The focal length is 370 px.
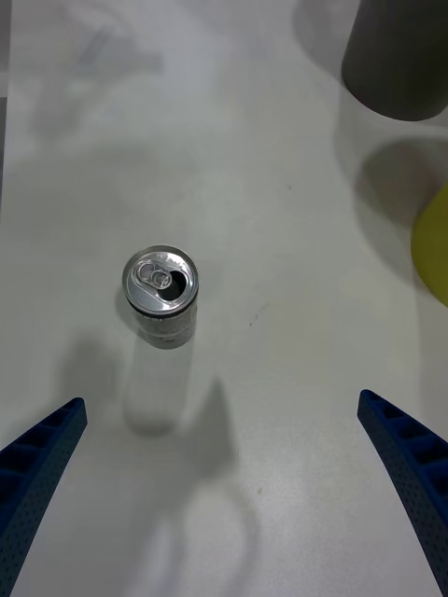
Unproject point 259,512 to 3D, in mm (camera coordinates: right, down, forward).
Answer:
(32, 171, 294)

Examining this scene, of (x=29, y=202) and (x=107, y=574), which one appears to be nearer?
(x=107, y=574)

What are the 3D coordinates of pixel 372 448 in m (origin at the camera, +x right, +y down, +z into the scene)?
(0.134, 0.129, 0.319)

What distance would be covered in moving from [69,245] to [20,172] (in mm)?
104

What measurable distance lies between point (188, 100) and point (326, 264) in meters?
0.264

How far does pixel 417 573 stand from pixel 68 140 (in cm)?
52.6

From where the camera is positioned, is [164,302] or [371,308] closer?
[164,302]

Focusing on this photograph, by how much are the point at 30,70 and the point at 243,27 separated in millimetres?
288

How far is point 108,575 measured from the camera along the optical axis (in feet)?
0.875

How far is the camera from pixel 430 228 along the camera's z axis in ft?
1.202

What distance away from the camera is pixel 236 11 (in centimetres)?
51.5

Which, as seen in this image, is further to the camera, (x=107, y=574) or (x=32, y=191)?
(x=32, y=191)

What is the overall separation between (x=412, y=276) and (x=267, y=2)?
0.455m

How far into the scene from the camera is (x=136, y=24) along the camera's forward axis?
487 mm

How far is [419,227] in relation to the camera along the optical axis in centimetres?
39.0

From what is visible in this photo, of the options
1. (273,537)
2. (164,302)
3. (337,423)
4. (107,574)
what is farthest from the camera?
(337,423)

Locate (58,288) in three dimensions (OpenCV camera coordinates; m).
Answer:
(-0.150, -0.012, 0.340)

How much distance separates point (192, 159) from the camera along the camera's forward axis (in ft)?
1.358

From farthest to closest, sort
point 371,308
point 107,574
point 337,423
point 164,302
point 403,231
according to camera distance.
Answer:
point 403,231
point 371,308
point 337,423
point 107,574
point 164,302

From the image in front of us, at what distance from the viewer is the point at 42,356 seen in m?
0.315

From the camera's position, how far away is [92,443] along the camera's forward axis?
0.297 meters

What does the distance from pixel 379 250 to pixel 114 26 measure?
0.448m

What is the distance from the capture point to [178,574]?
0.273 m
